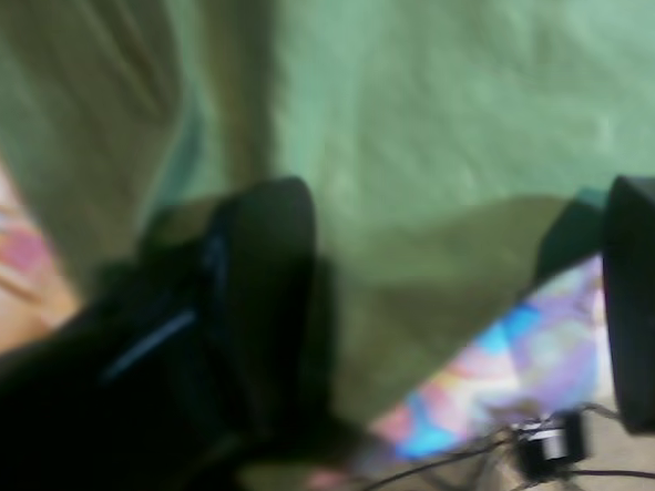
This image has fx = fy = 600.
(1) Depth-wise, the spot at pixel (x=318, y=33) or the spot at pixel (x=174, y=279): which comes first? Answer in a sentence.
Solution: Looking at the spot at pixel (x=318, y=33) and the spot at pixel (x=174, y=279), what sits nearer the lens is the spot at pixel (x=174, y=279).
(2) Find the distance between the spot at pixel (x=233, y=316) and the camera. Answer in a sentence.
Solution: The picture puts the spot at pixel (x=233, y=316) at a depth of 8.4cm.
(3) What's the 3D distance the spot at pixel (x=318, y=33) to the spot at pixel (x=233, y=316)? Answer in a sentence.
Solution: The distance of the spot at pixel (x=318, y=33) from the spot at pixel (x=233, y=316) is about 6.0cm.
